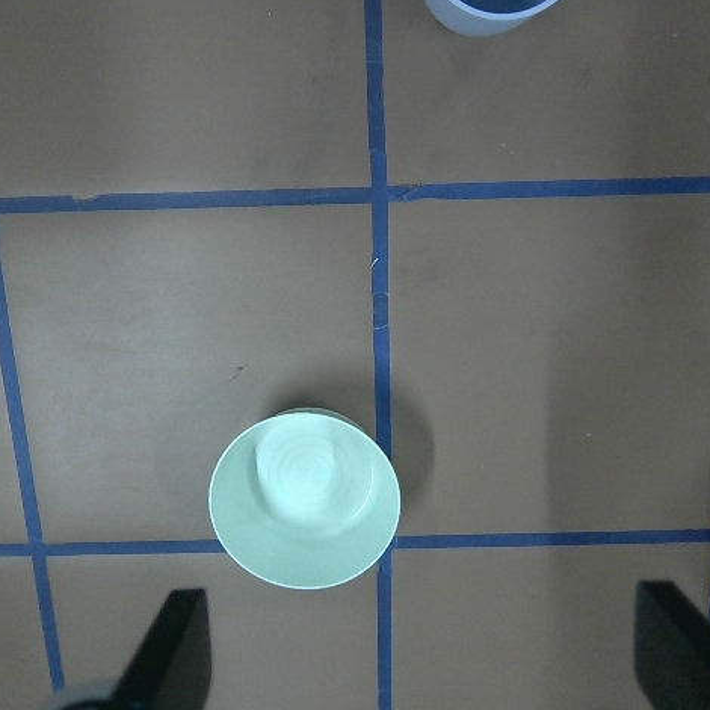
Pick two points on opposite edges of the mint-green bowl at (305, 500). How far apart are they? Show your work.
Physical size ≈ 12.0 cm
Edge pixels: (238, 435), (371, 567)
Size in pixels = √((371 - 238)² + (567 - 435)²) = 187 px
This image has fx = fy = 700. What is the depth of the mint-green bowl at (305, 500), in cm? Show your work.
Distance from the camera = focal length × physical size / size in pixels = 700 × 12.0 / 187 = 44.9 cm
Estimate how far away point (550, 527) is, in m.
0.485
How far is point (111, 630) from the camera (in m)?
0.508
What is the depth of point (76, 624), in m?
0.507
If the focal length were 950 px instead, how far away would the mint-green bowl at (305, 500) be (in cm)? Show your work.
Distance from the camera = focal length × physical size / size in pixels = 950 × 12.0 / 187 = 61.0 cm
